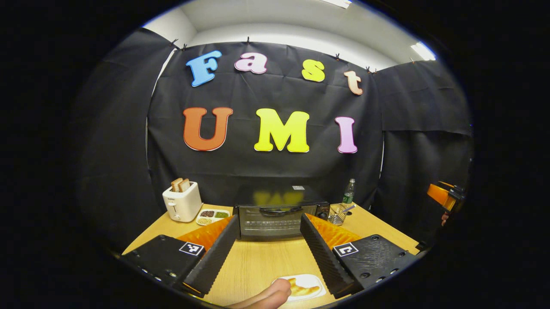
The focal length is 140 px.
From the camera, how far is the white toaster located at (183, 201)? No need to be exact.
439 mm.
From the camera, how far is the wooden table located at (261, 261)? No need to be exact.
316 mm.
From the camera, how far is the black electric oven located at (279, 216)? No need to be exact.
410 mm.
